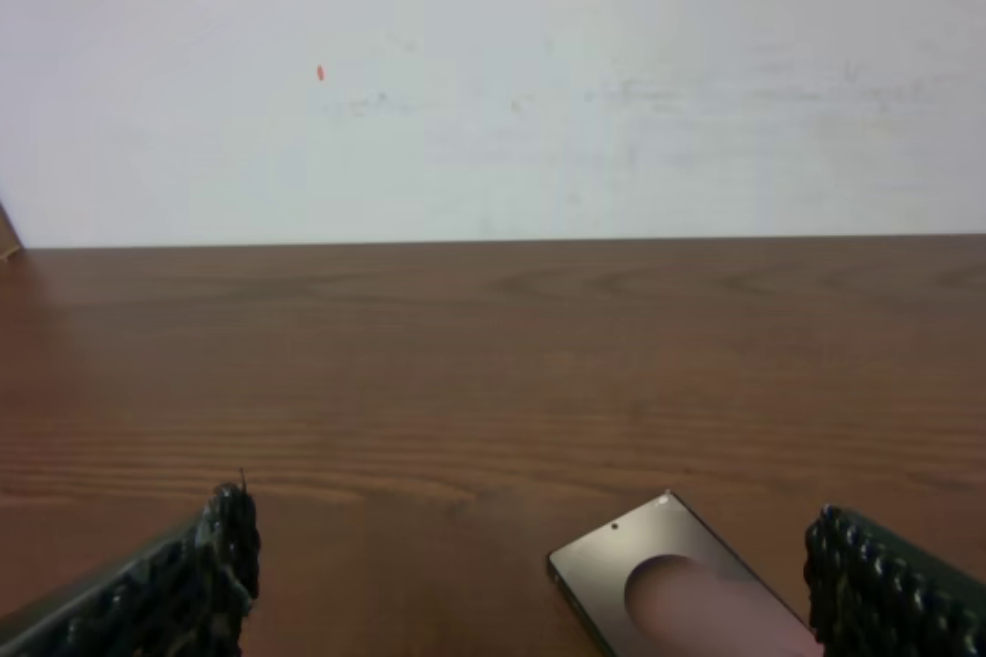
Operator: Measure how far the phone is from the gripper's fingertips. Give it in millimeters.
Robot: The separation between the fingertips and the phone measures 193 mm.
